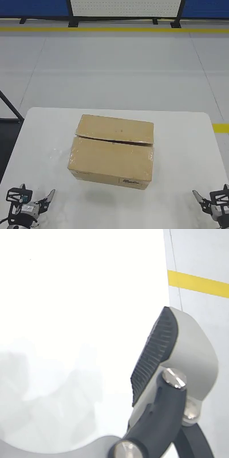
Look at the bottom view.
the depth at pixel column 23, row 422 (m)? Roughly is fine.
Maybe 0.17 meters.
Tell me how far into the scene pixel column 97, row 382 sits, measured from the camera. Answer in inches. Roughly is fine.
8 inches.
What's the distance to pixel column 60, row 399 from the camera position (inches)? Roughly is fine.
About 7 inches from the camera.
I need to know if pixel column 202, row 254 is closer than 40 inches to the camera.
No
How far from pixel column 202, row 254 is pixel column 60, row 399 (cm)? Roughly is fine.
140 centimeters or so.
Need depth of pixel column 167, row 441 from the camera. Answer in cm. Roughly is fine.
Close to 7 centimeters.
